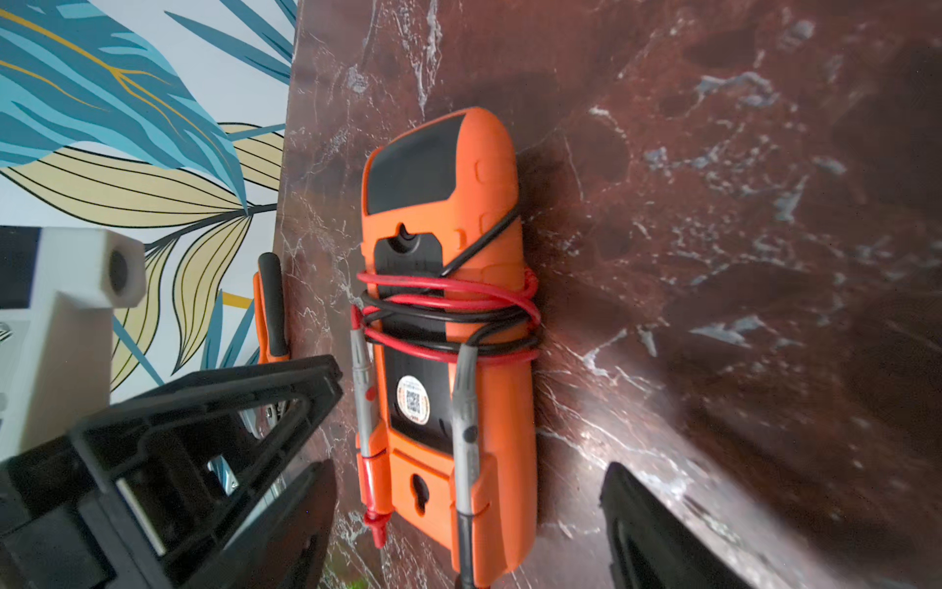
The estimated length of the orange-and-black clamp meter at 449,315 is 6.2 inches.
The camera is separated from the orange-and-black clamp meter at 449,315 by 4.7 inches.
